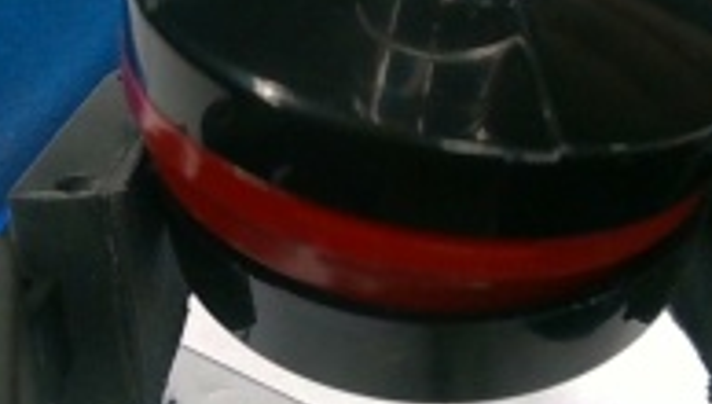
Operator: Which is closest to the camera between the round black stamp at pixel (438, 167) and point (699, 317)?
Robot: round black stamp at pixel (438, 167)
Operator: Looking at this photo, what's the depth of point (108, 64) (cm)? Number only.
Robot: 18.9
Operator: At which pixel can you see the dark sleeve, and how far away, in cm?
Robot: no dark sleeve in this image
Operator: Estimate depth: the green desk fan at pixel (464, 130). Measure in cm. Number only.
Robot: not in this picture
